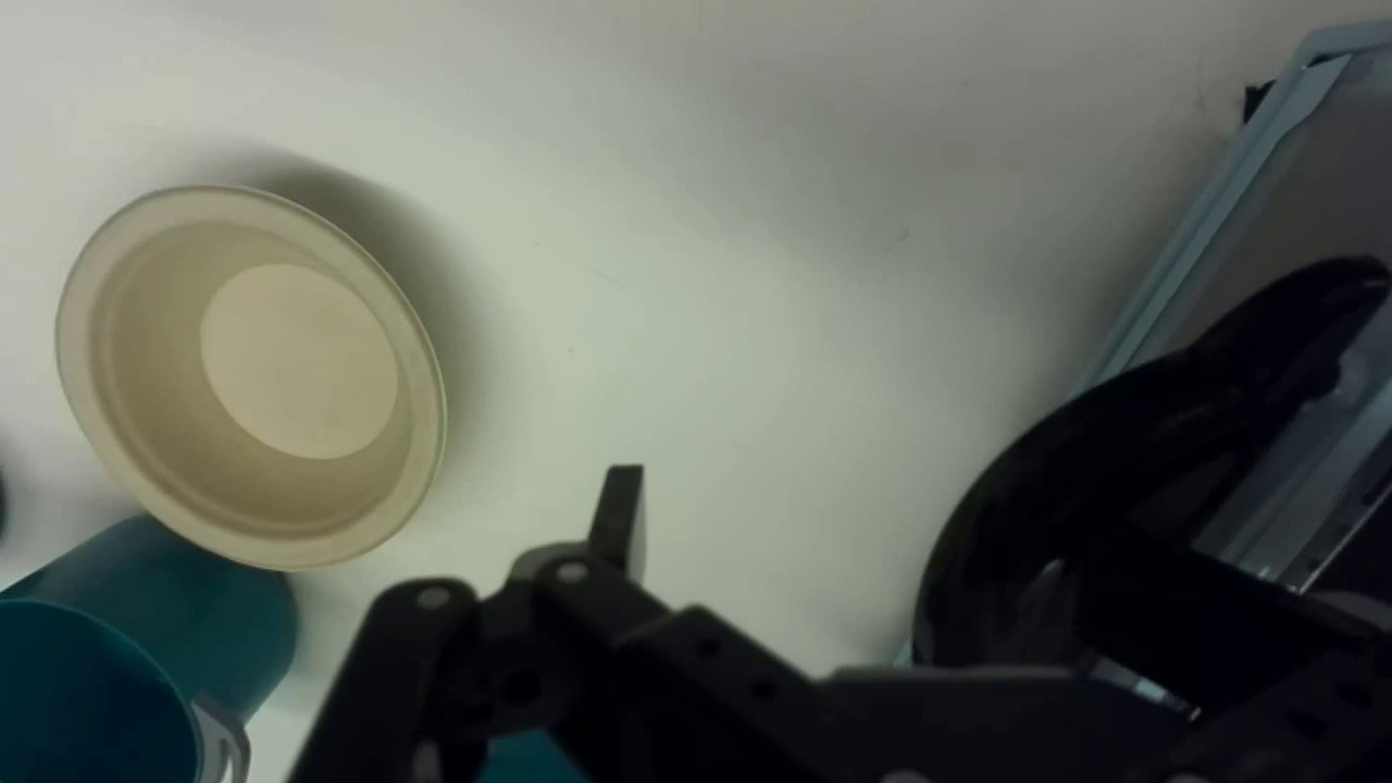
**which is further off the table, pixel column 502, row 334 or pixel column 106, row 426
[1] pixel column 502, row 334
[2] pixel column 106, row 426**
2

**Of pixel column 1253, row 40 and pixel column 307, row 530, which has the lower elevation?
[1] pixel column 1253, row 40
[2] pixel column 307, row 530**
1

